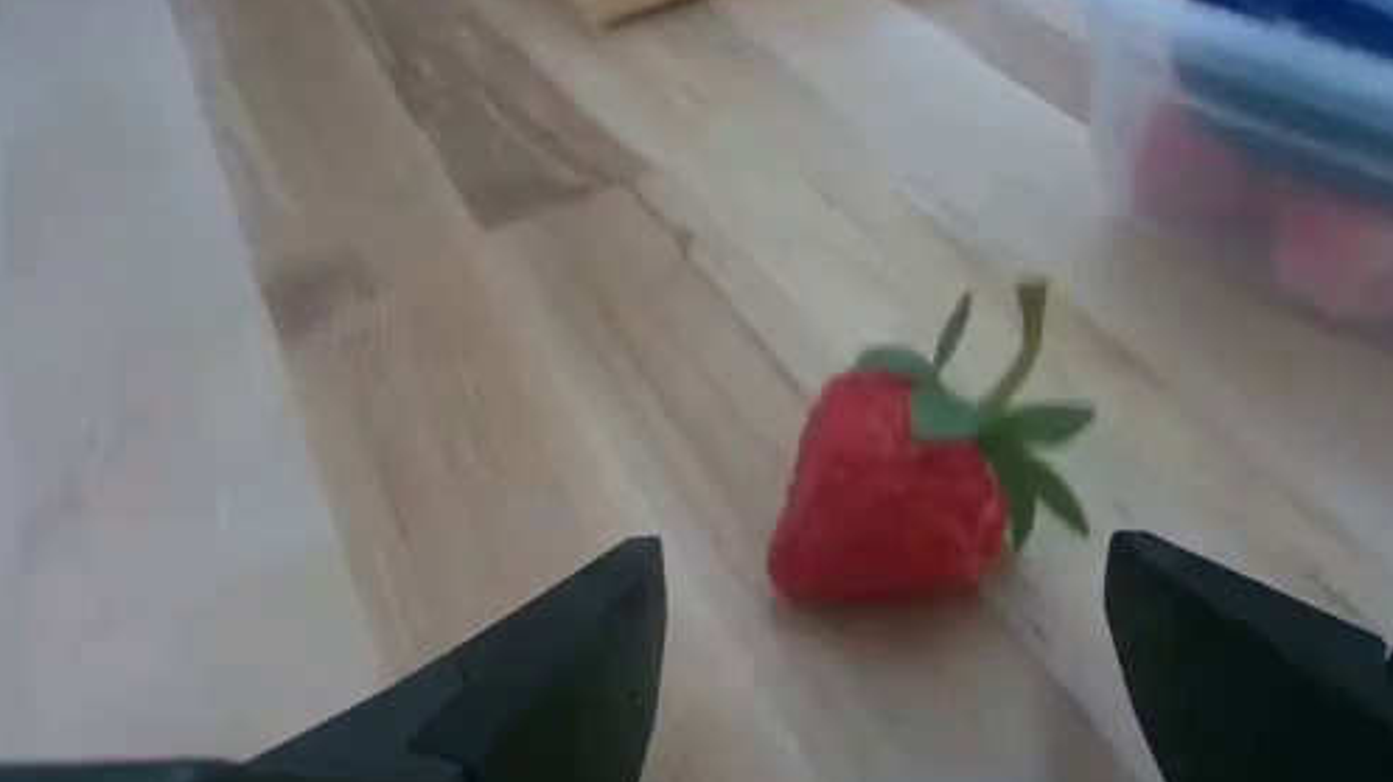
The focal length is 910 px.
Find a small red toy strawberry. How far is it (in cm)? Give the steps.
Position in the image: (889, 486)
Opposite edges: (876, 349), (969, 593)
Size in pixels = √((969 - 876)² + (593 - 349)²) = 261 px
Real size ≈ 3.6 cm
Depth = focal length × real size / size in pixels = 910 × 3.6 / 261 = 12.6 cm
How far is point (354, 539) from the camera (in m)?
0.142
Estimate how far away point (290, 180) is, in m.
0.206
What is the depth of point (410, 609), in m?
0.134
